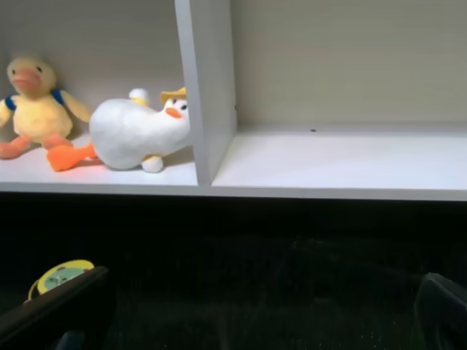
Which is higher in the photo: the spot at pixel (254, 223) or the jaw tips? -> The spot at pixel (254, 223) is higher in the photo.
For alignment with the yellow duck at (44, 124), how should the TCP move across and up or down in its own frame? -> Move 288 mm left and 57 mm down.
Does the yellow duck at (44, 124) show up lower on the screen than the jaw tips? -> No.
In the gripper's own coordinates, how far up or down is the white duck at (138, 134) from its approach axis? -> Shift 44 mm down.
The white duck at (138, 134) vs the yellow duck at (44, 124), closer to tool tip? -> That's the white duck.
